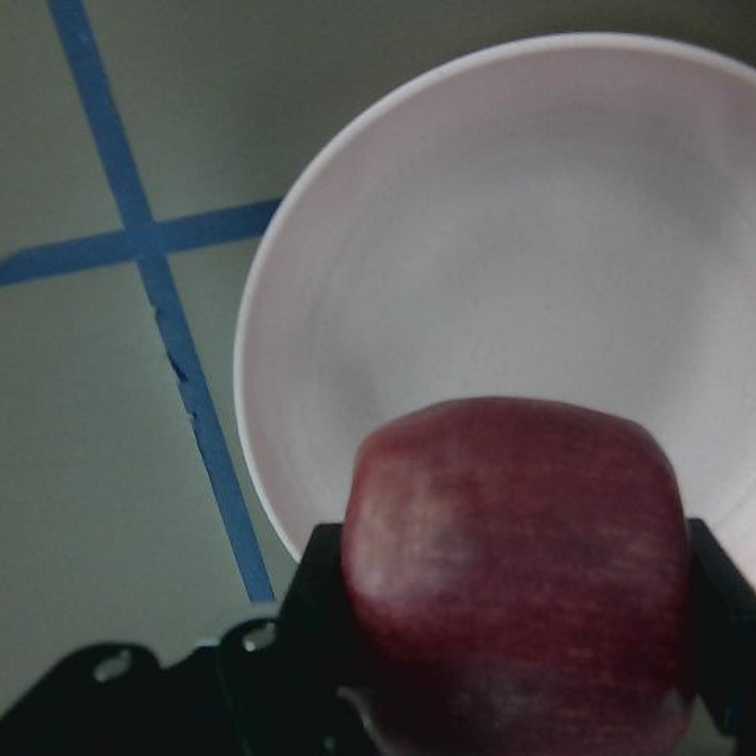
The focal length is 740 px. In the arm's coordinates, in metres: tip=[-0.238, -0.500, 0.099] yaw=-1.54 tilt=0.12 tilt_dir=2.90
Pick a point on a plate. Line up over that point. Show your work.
Plate: pixel (616, 224)
Where the gripper would land: (508, 554)
Offset right in the image ~ 0.033 m
Offset up in the image ~ 0.060 m
Image right, in the arm's axes = (cos(yaw), sin(yaw)) = (cos(-1.54), sin(-1.54)) = (0.031, -1.000)
Image up, in the arm's axes = (-sin(yaw), cos(yaw)) = (1.000, 0.031)
Move = offset right * image right + offset up * image up = 0.033 * (0.031, -1.000) + 0.060 * (1.000, 0.031) = (0.061, -0.031) m
Goal = tip + move = (-0.238, -0.500) + (0.061, -0.031) = (-0.177, -0.531) m
Distance to move = sqrt(0.061**2 + (-0.031)**2) = 0.068 m
Already lined up (within 0.02 m)? 0.068 >= 0.02, so no
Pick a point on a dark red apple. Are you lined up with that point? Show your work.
Dark red apple: pixel (514, 542)
Where the gripper would land: (508, 554)
Offset right in the image ~ 0.001 m
Offset up in the image ~ 0.023 m
Image right, in the arm's axes = (cos(yaw), sin(yaw)) = (cos(-1.54), sin(-1.54)) = (0.031, -1.000)
Image up, in the arm's axes = (-sin(yaw), cos(yaw)) = (1.000, 0.031)
Move = offset right * image right + offset up * image up = 0.001 * (0.031, -1.000) + 0.023 * (1.000, 0.031) = (0.023, 0.000) m
Goal = tip + move = (-0.238, -0.500) + (0.023, 0.000) = (-0.215, -0.500) m
Distance to move = sqrt(0.023**2 + 0.000**2) = 0.023 m
Lined up (within 0.02 m)? 0.023 >= 0.02, so no
